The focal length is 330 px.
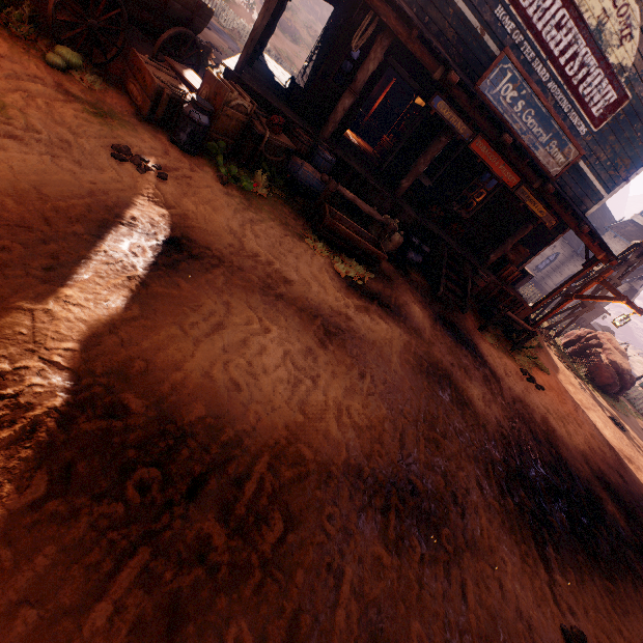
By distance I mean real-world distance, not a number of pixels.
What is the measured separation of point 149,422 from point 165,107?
16.8ft

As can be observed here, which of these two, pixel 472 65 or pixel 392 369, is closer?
pixel 392 369

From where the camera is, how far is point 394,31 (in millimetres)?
6542

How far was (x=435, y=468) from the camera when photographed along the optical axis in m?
3.82

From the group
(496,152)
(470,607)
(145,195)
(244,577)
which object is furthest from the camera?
(496,152)

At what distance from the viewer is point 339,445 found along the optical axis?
315 centimetres

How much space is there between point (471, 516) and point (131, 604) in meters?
3.35

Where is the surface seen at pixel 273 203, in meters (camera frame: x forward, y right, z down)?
(6.17, -0.89, -2.18)

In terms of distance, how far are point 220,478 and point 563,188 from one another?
13.6 metres

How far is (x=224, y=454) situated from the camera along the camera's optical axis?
7.87 ft

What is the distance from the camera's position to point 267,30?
8.32 meters

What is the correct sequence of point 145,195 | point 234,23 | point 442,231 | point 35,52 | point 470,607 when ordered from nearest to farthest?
1. point 470,607
2. point 145,195
3. point 35,52
4. point 442,231
5. point 234,23

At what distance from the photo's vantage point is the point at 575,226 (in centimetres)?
968

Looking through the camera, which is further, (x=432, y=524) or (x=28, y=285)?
(x=432, y=524)

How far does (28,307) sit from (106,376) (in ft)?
2.28

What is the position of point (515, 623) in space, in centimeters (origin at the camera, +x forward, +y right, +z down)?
(300, 177, 275)

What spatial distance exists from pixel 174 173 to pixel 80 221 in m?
1.99

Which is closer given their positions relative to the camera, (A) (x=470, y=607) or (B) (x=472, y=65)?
(A) (x=470, y=607)

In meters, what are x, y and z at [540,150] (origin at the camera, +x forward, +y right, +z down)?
(8.29, 5.52, -4.29)

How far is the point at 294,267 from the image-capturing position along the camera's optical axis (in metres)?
5.01

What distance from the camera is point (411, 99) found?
15.4 metres

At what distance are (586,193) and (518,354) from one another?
634 cm

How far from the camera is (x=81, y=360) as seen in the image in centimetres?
222
